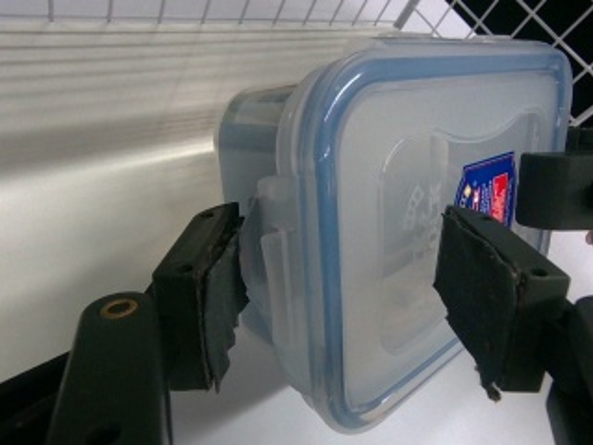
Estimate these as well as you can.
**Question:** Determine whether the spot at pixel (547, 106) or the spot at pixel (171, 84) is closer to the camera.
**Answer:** the spot at pixel (547, 106)

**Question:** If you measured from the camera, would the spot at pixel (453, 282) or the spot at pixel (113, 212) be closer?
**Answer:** the spot at pixel (453, 282)

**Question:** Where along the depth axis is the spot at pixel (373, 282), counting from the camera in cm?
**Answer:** 9.6 cm

